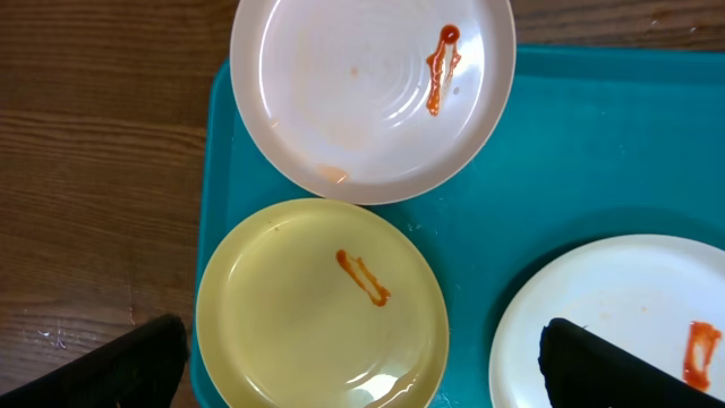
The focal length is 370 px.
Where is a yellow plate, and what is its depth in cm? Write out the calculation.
Location: (323, 338)
Edge pixels: (197, 303), (443, 303)
Apparent size = 443 - 197 = 246 px
Actual size ≈ 18.2 cm
Distance from the camera = focal length × actual size / apparent size = 370 × 18.2 / 246 = 27.4 cm
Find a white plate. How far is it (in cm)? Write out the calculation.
Location: (331, 71)
Edge pixels: (237, 102), (504, 102)
Apparent size = 504 - 237 = 267 px
Actual size ≈ 17.8 cm
Distance from the camera = focal length × actual size / apparent size = 370 × 17.8 / 267 = 24.7 cm
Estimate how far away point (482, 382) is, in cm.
26.4
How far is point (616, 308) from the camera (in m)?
0.245
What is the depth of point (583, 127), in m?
0.248
